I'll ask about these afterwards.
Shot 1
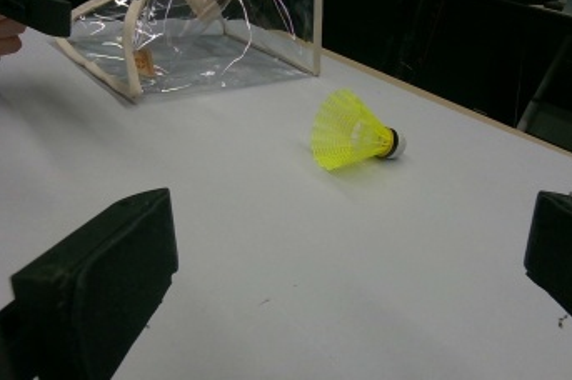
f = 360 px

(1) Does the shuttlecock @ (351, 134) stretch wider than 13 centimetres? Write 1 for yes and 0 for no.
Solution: 0
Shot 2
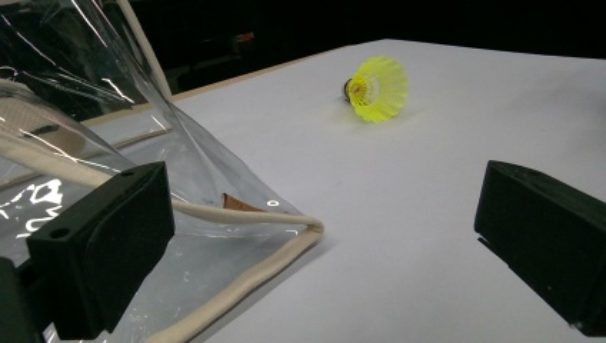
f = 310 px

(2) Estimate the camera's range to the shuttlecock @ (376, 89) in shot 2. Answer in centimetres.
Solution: 32.6
